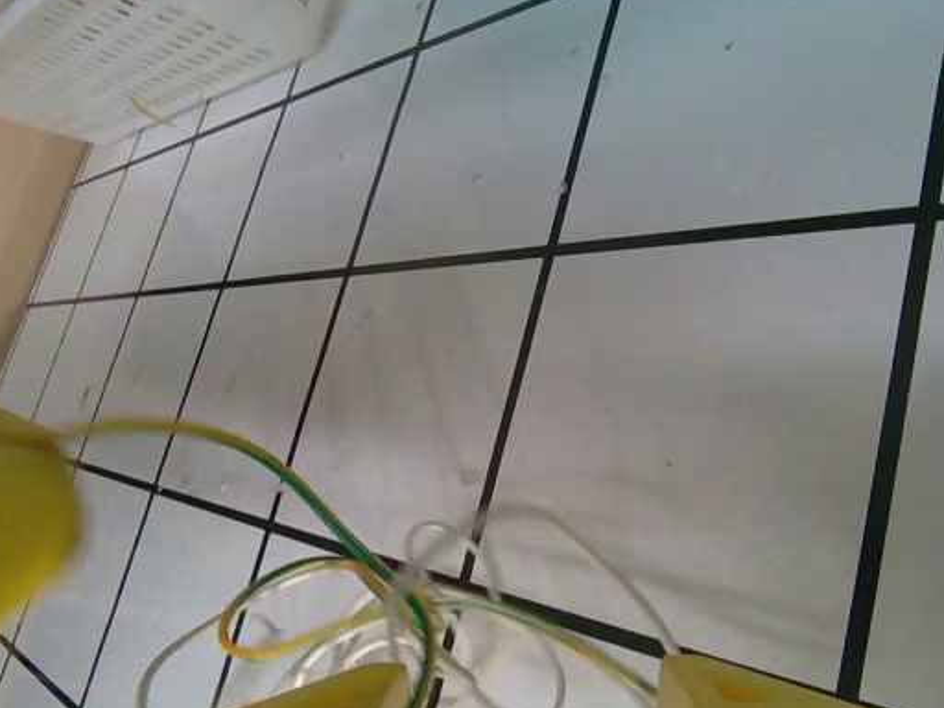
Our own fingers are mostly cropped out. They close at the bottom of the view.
Prompt: What planar move lines the claw up with the white basket at (80, 58), no forward motion?
Response: Left by 223 mm, up by 78 mm

Prompt: In gripper-forward terms, how far away is the white basket at (80, 58) from the tips?
Response: 340 mm

